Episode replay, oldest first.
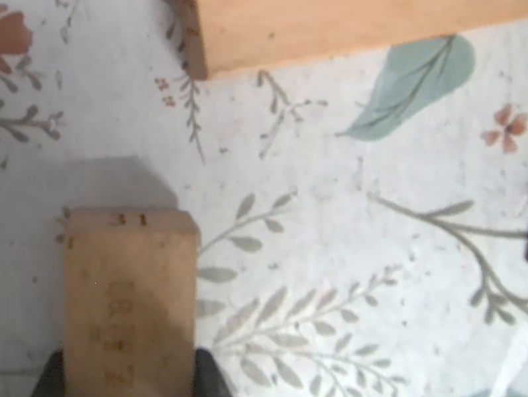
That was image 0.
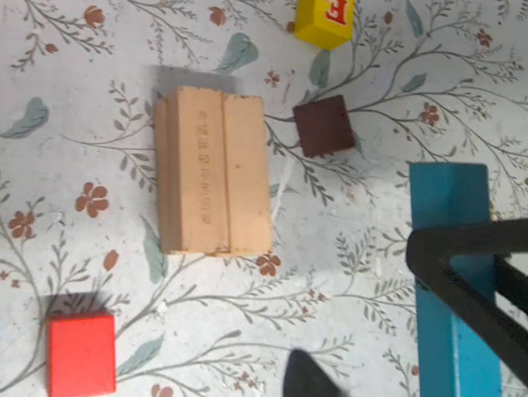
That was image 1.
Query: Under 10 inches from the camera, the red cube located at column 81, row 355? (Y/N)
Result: Y
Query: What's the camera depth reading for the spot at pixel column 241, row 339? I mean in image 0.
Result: 4.4 inches
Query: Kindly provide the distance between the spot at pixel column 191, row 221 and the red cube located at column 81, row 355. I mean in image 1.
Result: 2.9 inches
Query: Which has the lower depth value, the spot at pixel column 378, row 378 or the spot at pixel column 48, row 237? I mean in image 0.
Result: the spot at pixel column 48, row 237
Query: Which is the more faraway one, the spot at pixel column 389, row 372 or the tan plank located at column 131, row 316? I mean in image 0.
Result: the spot at pixel column 389, row 372
